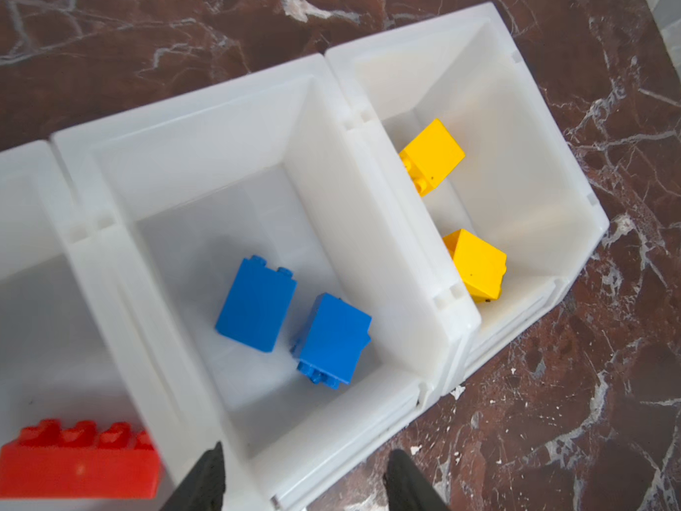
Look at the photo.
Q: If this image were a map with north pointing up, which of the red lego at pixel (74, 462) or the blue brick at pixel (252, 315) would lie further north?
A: the blue brick
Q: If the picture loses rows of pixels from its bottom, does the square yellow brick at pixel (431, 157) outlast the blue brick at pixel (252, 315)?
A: yes
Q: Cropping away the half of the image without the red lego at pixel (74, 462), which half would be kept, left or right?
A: left
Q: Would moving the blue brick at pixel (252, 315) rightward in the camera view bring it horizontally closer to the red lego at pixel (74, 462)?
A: no
